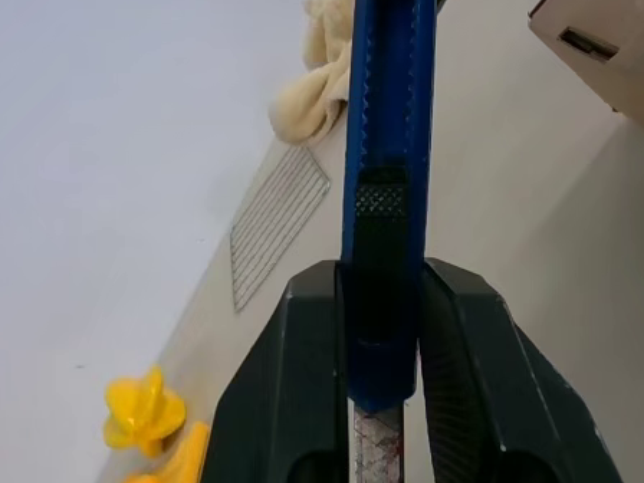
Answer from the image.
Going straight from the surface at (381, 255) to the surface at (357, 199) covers 1.0 centimeters.
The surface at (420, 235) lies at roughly 9.2 centimeters from the camera.
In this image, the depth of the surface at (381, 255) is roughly 9.2 centimeters.
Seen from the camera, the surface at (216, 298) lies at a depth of 59.5 centimeters.
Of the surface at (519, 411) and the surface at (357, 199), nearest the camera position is the surface at (519, 411).
